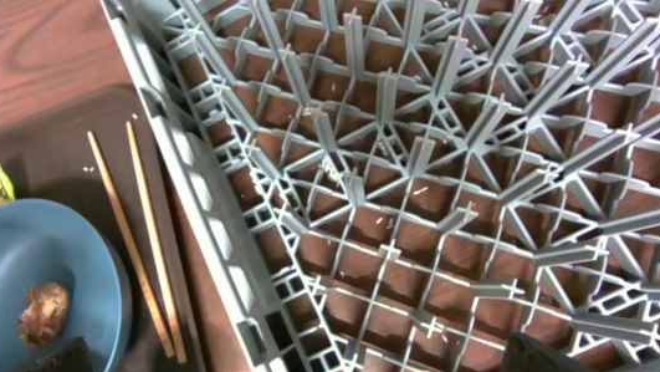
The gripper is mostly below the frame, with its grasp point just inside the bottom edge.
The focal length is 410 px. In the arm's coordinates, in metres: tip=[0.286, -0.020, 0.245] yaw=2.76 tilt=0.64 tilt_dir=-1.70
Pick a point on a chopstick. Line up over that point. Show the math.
Chopstick: at (92, 137)
Where the gripper would land: (352, 320)
Error right in the picture ≈ -0.259 m
Error up in the picture ≈ 0.177 m
Picture right, in the arm's axes = (cos(yaw), sin(yaw)) = (cos(2.76), sin(2.76)) = (-0.928, 0.372)
Picture up, in the arm's axes = (-sin(yaw), cos(yaw)) = (-0.372, -0.928)
Move = error right × picture right + error up × picture up = -0.259 × (-0.928, 0.372) + 0.177 × (-0.372, -0.928) = (0.175, -0.261) m
Target = tip + move = (0.286, -0.020) + (0.175, -0.261) = (0.461, -0.281) m
Distance to move = √(0.175² + (-0.261)²) = 0.314 m
Lined up to begin with (within 0.02 m)? 0.314 ≥ 0.02, so no
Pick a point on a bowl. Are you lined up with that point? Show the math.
Bowl: at (31, 244)
Where the gripper would land: (352, 320)
Error right in the picture ≈ -0.307 m
Error up in the picture ≈ 0.067 m
Picture right, in the arm's axes = (cos(yaw), sin(yaw)) = (cos(2.76), sin(2.76)) = (-0.928, 0.372)
Picture up, in the arm's axes = (-sin(yaw), cos(yaw)) = (-0.372, -0.928)
Move = error right × picture right + error up × picture up = -0.307 × (-0.928, 0.372) + 0.067 × (-0.372, -0.928) = (0.260, -0.176) m
Target = tip + move = (0.286, -0.020) + (0.260, -0.176) = (0.546, -0.196) m
Distance to move = √(0.260² + (-0.176)²) = 0.314 m
Lined up (within 0.02 m)? 0.314 ≥ 0.02, so no
